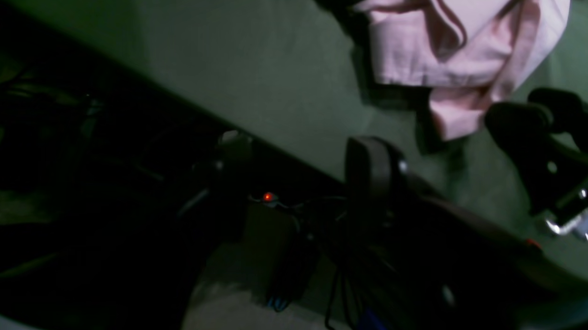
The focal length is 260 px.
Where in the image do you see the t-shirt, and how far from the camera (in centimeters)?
(456,43), 17.5 centimeters

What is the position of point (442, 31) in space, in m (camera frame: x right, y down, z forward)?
(0.105, -0.095, 0.177)

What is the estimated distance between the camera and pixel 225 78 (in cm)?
20.5

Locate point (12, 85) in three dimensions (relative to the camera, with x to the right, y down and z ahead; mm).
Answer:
(-862, -243, 788)

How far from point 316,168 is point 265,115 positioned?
62 millimetres

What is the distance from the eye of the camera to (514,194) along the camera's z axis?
24.9 cm

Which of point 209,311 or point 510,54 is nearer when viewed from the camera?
point 510,54

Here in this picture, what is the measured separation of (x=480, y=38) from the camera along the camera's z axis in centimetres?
18.8

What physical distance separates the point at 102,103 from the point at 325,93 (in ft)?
2.967

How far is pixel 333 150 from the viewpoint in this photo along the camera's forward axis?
0.722 ft

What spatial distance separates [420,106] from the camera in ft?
0.752

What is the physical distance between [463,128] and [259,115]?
0.570 ft

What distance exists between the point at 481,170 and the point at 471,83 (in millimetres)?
90

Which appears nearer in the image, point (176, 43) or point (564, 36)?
point (176, 43)

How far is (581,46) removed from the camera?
0.828 ft

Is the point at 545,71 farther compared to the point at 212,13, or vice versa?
the point at 545,71

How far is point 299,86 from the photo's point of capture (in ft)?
0.698

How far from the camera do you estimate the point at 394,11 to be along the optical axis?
18.7 centimetres
